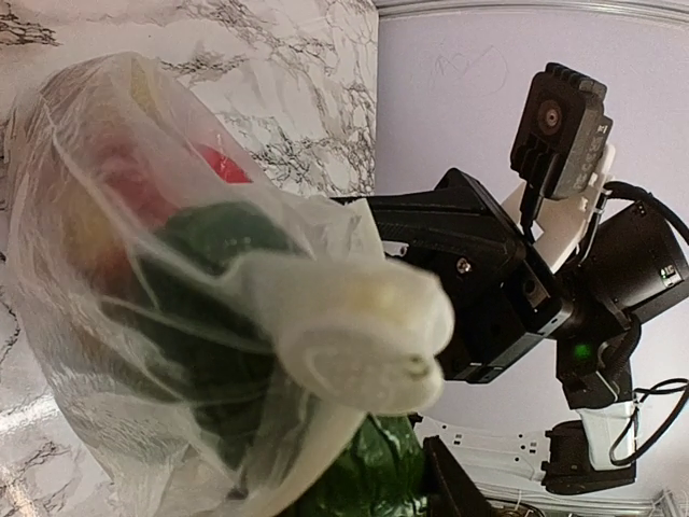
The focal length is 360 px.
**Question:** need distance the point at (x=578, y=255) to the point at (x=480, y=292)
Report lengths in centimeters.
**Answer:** Estimated: 8.7 centimeters.

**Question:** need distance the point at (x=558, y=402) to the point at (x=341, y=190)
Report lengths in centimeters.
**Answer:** Estimated: 56.5 centimeters.

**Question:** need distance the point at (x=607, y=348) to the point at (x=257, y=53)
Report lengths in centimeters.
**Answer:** Estimated: 40.9 centimeters.

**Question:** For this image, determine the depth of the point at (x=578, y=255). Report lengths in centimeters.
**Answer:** Around 19.0 centimeters.

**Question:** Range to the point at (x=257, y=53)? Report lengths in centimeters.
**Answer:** About 32.8 centimeters.

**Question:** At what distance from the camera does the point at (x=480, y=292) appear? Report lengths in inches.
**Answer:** 6.2 inches, roughly.

